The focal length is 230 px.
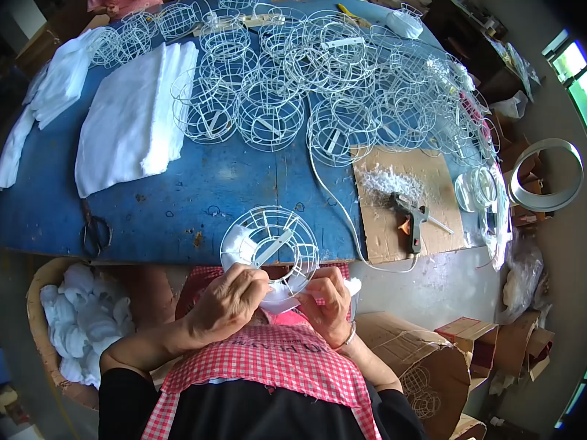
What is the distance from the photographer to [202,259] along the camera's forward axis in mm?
415

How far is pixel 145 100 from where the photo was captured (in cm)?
37.6

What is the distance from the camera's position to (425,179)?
0.498 meters

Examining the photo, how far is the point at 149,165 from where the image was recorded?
36.9 cm

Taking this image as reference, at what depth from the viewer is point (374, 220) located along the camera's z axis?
0.460m

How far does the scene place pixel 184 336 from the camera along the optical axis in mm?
229

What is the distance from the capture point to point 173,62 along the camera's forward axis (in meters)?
0.413

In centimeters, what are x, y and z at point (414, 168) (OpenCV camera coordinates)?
(30.5, -13.0, 50.1)

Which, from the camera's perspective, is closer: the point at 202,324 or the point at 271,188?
the point at 202,324

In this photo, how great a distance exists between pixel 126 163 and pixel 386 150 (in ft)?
1.902

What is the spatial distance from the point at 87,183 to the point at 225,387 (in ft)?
1.626

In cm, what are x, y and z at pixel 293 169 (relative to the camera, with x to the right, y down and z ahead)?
(0.0, -10.5, 46.5)

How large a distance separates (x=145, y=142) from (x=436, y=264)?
1495 millimetres

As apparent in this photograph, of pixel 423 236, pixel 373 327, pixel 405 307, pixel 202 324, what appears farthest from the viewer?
pixel 405 307

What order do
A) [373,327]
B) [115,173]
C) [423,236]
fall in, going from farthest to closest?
1. [373,327]
2. [423,236]
3. [115,173]

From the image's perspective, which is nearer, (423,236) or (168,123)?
(168,123)

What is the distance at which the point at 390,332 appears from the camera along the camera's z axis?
696 mm

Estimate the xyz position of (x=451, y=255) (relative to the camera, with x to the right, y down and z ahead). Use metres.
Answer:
(1.027, 0.224, 1.190)

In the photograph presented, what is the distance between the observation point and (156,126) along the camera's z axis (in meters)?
0.372

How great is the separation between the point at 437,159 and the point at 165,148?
0.674m

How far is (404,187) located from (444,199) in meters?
0.139

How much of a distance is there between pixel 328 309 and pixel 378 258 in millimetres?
219

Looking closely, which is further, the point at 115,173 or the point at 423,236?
the point at 423,236
